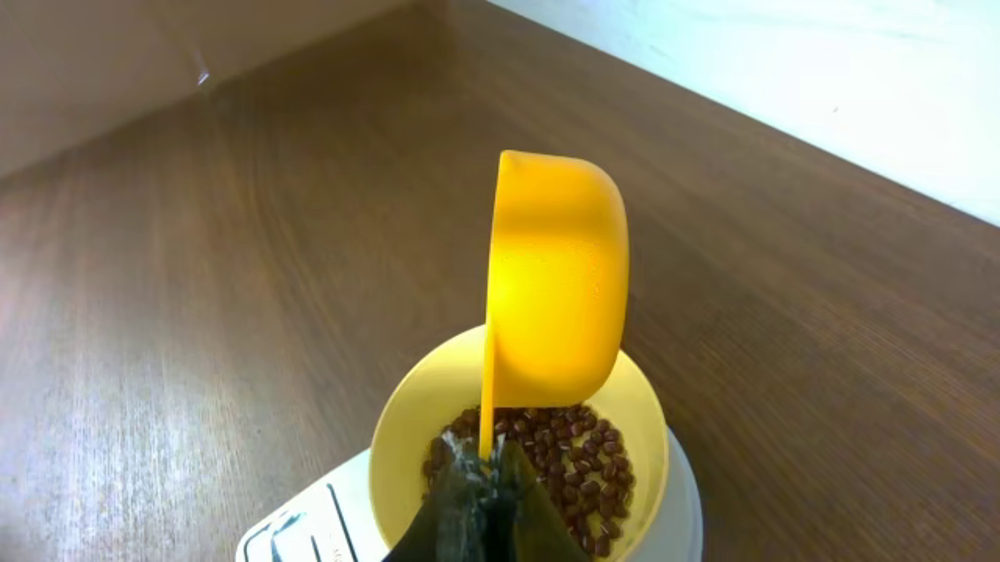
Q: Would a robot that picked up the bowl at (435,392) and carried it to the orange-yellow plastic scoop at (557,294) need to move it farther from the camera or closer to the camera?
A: closer
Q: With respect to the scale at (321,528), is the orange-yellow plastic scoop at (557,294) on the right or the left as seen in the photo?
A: right
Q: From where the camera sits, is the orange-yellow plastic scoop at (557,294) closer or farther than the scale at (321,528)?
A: closer
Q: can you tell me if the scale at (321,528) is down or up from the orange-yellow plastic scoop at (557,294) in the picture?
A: down
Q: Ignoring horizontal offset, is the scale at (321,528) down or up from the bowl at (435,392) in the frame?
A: down
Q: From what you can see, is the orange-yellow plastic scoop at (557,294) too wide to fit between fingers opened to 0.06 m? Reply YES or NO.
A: NO.
